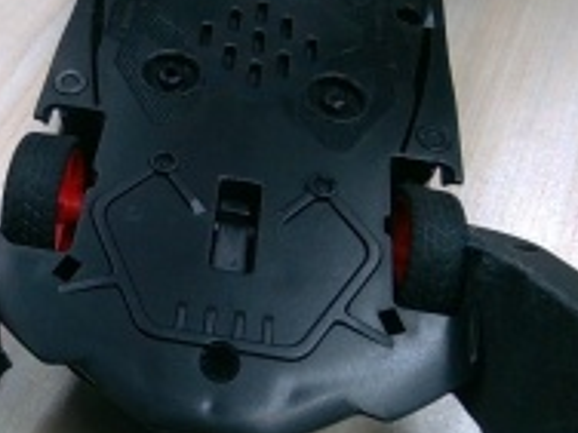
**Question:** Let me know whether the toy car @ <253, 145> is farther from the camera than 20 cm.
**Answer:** no

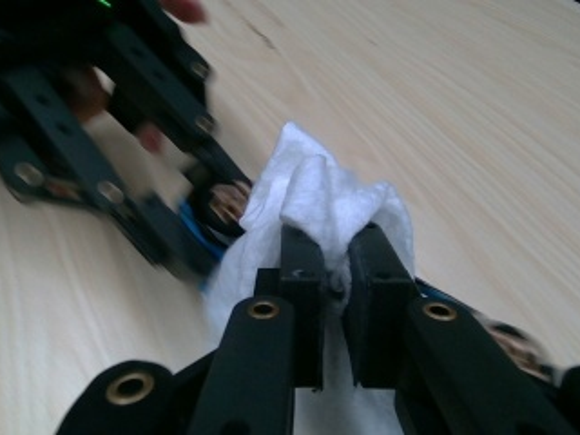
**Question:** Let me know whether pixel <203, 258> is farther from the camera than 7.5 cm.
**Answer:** yes

